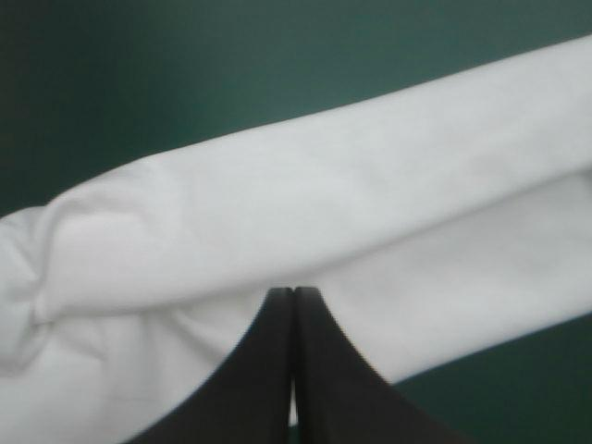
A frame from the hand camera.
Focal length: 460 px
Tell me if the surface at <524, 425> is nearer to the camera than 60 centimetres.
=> Yes.
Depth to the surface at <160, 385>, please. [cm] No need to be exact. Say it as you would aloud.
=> Twenty-four centimetres.
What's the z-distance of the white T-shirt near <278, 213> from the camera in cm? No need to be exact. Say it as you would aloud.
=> Twenty-four centimetres.
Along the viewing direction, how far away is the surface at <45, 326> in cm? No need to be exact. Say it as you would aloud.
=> Twenty-four centimetres.
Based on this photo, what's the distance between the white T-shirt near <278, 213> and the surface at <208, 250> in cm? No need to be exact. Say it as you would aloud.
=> Four centimetres.
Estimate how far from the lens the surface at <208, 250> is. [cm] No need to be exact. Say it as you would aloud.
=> Twenty-four centimetres.
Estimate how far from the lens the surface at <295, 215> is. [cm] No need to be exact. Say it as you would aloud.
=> Twenty-four centimetres.
